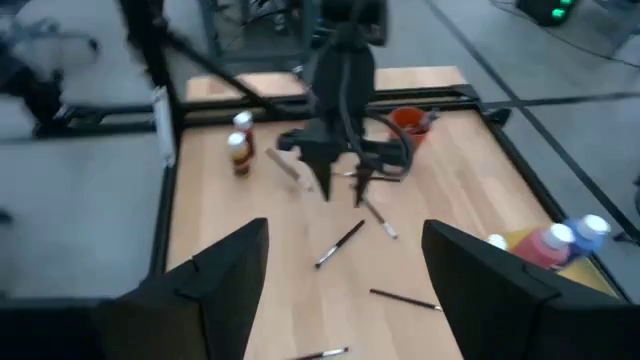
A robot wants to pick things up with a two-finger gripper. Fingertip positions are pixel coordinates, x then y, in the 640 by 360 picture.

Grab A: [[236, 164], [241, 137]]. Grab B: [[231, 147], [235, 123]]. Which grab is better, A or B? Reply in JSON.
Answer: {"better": "A", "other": "finger_hits_object"}

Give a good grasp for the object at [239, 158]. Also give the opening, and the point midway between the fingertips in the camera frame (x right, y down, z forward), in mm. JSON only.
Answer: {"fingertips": [[224, 153], [252, 148]], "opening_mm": 52, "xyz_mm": [-147, -49, 601]}

